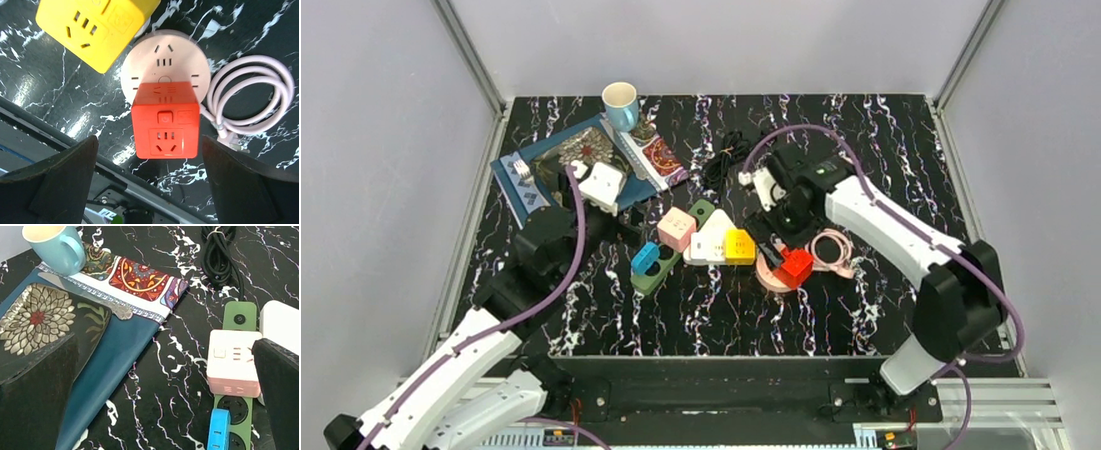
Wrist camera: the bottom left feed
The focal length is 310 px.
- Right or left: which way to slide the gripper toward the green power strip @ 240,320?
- Right, no doubt.
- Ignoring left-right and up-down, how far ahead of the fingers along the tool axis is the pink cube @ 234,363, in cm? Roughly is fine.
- About 9 centimeters along the axis.
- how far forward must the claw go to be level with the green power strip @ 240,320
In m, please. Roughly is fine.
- Still 0.18 meters.
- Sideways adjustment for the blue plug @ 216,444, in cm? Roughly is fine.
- 5 centimeters right, roughly.
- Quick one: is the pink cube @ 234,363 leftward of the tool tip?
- No.
